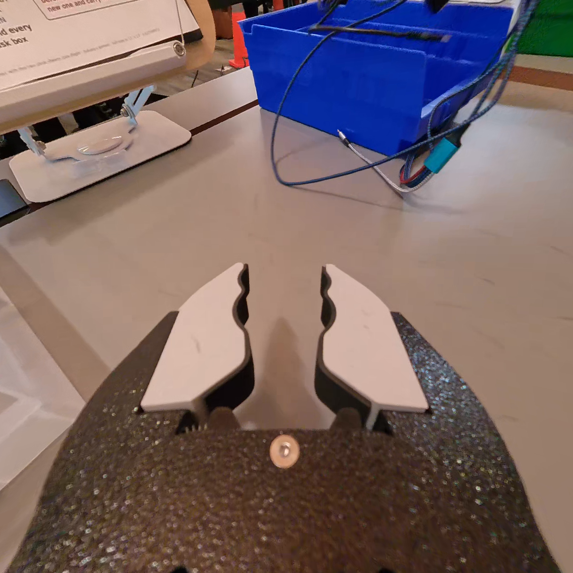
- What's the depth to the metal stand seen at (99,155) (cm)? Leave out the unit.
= 33.5
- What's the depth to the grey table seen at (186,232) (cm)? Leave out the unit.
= 25.0
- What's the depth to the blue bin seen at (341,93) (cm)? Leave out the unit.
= 29.8
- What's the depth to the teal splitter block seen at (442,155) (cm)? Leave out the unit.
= 21.7
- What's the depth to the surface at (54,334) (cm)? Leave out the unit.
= 19.1
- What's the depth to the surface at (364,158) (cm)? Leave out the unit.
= 30.9
